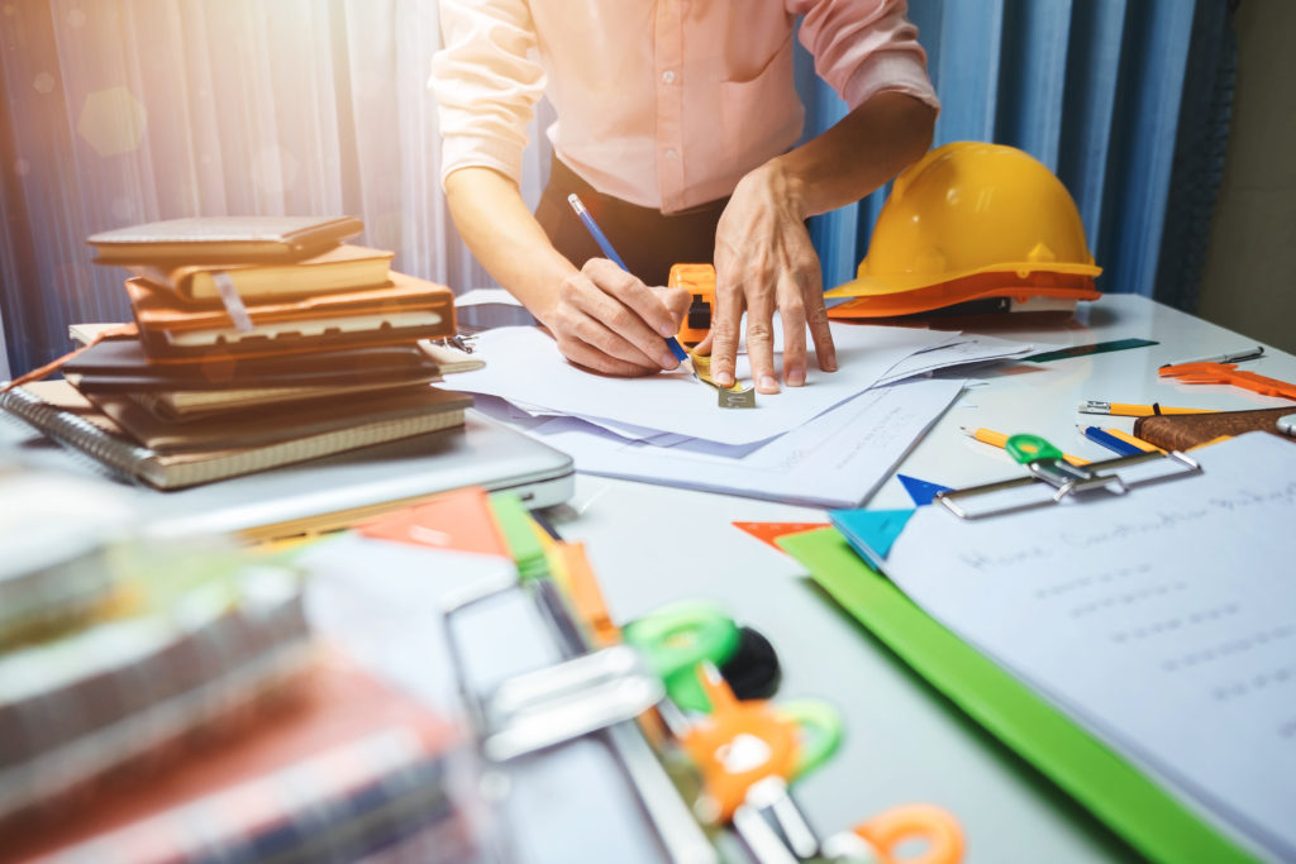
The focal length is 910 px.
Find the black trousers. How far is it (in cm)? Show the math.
Position in the image: (627, 228)
Endpoints: (535, 208), (714, 249)
Size in pixels = sqrt((714 - 535)^2 + (249 - 208)^2) = 184 px
Physical size ≈ 19.3 cm
Depth = focal length * physical size / size in pixels = 910 * 19.3 / 184 = 95.5 cm
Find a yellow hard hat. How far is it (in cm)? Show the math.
Position in the image: (972, 222)
Endpoints: (827, 294), (1073, 204)
Size in pixels = sqrt((1073 - 827)^2 + (294 - 204)^2) = 262 px
Physical size ≈ 21.8 cm
Depth = focal length * physical size / size in pixels = 910 * 21.8 / 262 = 75.7 cm
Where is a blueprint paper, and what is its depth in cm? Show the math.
Position in the image: (679, 388)
Endpoints: (441, 385), (947, 338)
Size in pixels = sqrt((947 - 441)^2 + (385 - 338)^2) = 508 px
Physical size ≈ 30.2 cm
Depth = focal length * physical size / size in pixels = 910 * 30.2 / 508 = 54.1 cm
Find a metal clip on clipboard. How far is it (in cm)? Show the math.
Position in the image: (1063, 480)
Endpoints: (935, 497), (1195, 462)
Size in pixels = sqrt((1195 - 935)^2 + (497 - 462)^2) = 262 px
Physical size ≈ 10.1 cm
Depth = focal length * physical size / size in pixels = 910 * 10.1 / 262 = 35.1 cm
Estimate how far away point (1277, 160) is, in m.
1.356
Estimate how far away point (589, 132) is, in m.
0.894
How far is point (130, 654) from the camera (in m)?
0.198
